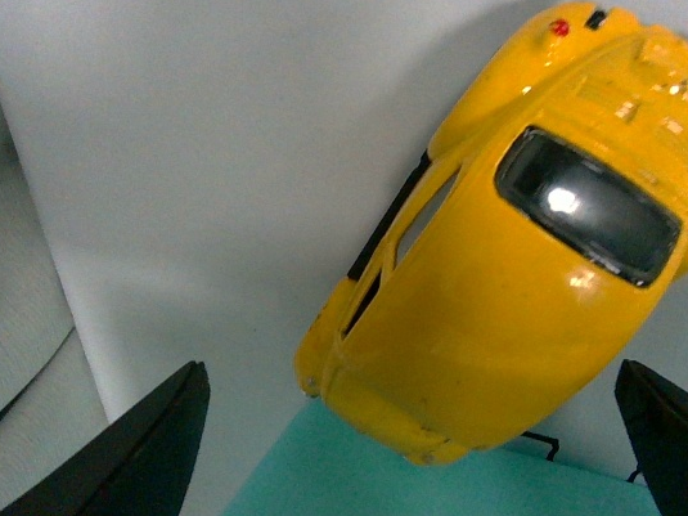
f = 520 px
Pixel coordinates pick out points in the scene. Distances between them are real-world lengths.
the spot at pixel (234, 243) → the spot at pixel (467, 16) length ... 3 in
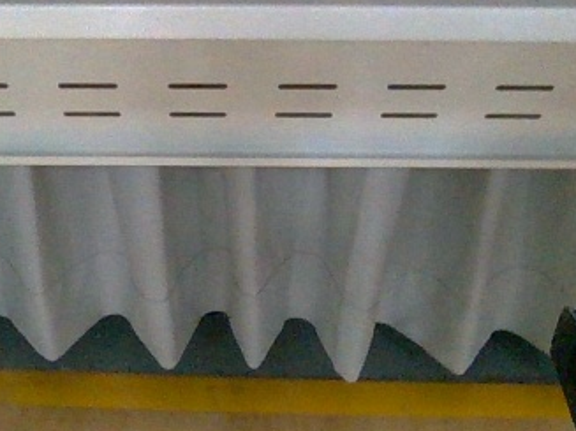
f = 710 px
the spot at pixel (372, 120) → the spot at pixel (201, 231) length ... 9 in
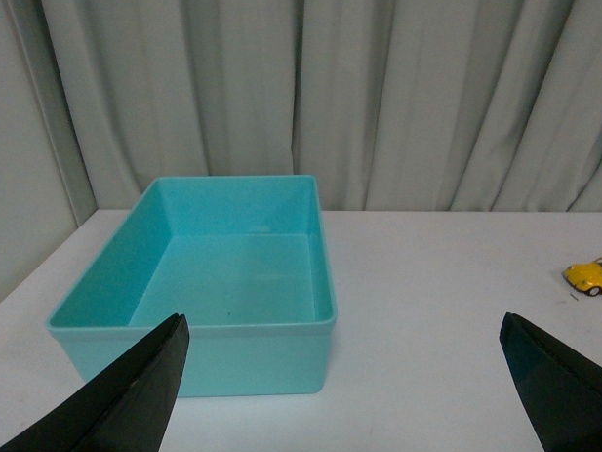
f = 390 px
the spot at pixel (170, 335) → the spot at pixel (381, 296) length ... 17 in
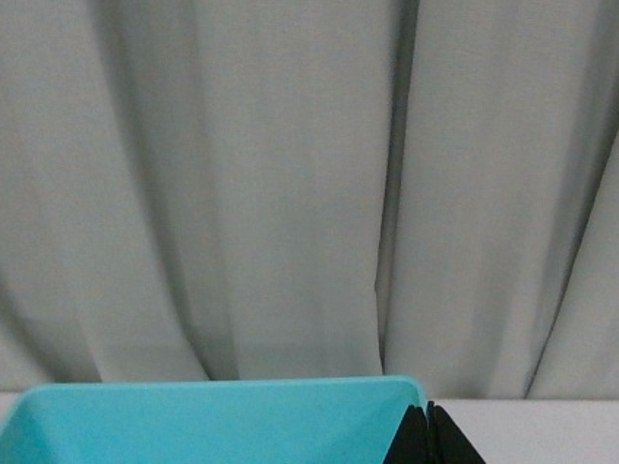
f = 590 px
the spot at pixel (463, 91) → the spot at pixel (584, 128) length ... 3 in
